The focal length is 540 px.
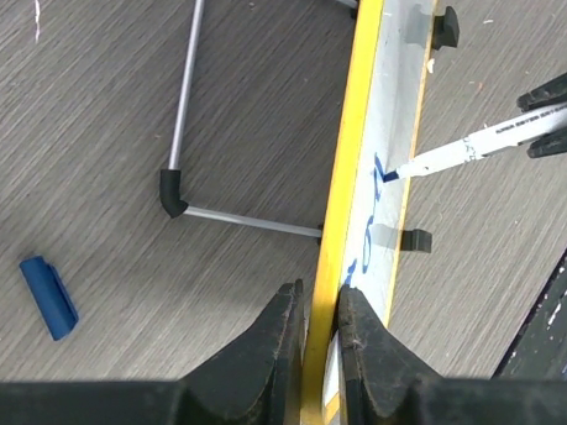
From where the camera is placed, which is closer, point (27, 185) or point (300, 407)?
point (300, 407)

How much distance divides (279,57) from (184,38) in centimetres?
5.6

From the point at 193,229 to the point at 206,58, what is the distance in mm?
96

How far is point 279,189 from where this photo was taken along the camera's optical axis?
32.4cm

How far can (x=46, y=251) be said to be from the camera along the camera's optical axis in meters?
0.277

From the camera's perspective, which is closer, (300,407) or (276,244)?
(300,407)

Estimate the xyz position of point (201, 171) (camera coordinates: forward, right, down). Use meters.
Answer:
(0.306, -0.045, -0.023)

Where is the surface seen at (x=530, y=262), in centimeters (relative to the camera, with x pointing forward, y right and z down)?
(40.4, 19.5, 3.9)

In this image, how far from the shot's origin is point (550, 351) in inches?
16.19

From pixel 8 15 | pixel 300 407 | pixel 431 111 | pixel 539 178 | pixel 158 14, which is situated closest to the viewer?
pixel 300 407

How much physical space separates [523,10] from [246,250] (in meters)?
0.284

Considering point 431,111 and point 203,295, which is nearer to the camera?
point 203,295

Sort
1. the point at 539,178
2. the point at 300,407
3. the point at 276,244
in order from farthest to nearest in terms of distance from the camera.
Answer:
the point at 539,178 > the point at 276,244 > the point at 300,407

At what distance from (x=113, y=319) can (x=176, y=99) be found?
12.3 cm

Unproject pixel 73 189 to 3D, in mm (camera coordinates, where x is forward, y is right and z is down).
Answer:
(282, -107, -11)

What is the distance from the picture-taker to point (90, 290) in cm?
28.4

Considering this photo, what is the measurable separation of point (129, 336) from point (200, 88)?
0.142m

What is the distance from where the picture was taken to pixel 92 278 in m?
0.285

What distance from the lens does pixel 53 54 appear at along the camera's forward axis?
27.9 centimetres

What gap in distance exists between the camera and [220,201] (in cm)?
31.0

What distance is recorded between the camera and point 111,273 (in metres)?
0.288

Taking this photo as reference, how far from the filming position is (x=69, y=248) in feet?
0.921

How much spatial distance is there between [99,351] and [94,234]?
62 mm
